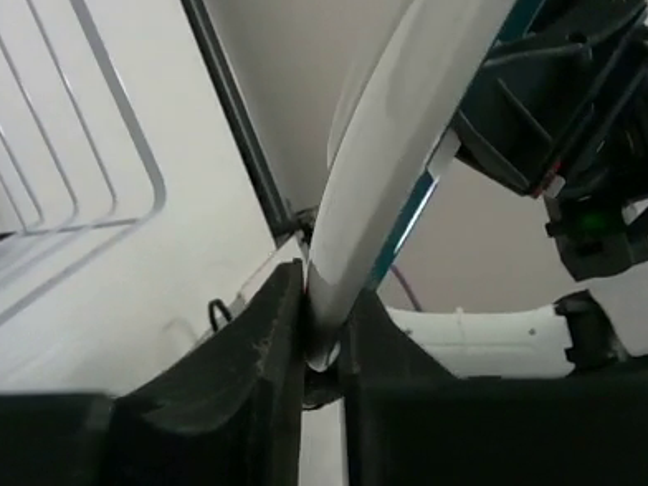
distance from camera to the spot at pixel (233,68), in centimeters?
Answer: 103.8
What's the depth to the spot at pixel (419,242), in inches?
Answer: 40.2
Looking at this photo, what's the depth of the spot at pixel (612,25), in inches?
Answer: 10.3
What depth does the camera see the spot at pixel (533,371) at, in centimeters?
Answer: 58.7
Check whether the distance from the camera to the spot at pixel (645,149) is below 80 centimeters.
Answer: yes
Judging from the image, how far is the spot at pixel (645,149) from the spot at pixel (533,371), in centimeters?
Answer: 29.5
